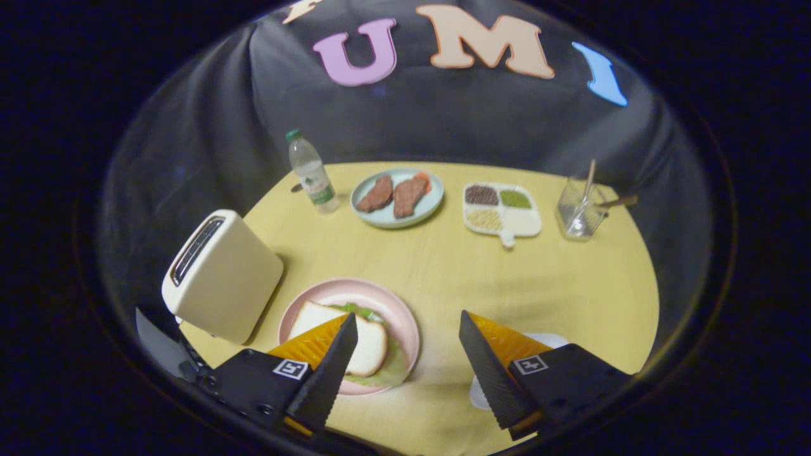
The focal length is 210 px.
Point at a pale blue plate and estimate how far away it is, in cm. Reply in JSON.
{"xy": [381, 219], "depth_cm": 42.7}
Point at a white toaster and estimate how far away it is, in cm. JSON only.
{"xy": [241, 265], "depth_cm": 24.2}
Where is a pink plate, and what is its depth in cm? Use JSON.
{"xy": [339, 292], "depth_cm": 30.2}
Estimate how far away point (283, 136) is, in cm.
66.0
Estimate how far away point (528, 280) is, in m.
0.302
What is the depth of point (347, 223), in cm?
43.7
